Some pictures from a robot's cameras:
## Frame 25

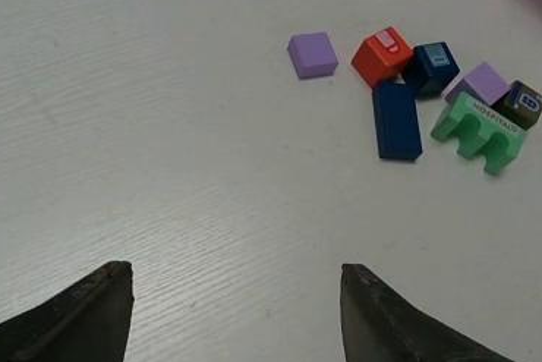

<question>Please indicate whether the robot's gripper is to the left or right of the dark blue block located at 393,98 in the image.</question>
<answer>left</answer>
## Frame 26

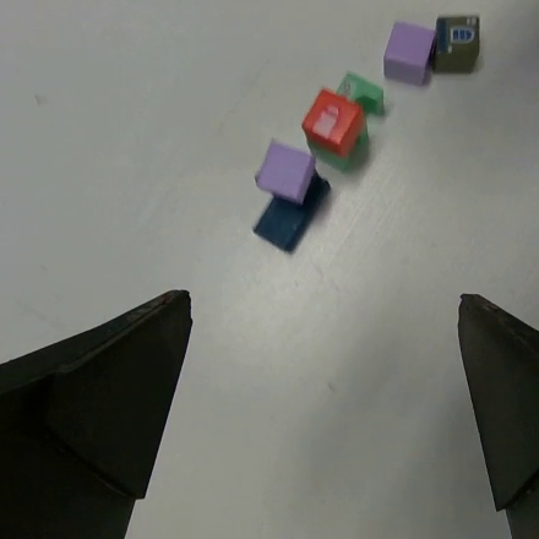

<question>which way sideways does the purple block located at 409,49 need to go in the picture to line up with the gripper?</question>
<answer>left</answer>
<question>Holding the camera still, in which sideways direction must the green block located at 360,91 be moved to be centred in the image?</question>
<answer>left</answer>
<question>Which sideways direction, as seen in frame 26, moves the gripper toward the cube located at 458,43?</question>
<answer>right</answer>
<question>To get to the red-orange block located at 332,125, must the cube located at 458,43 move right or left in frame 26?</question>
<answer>left</answer>
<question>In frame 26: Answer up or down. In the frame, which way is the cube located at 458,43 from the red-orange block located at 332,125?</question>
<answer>up</answer>
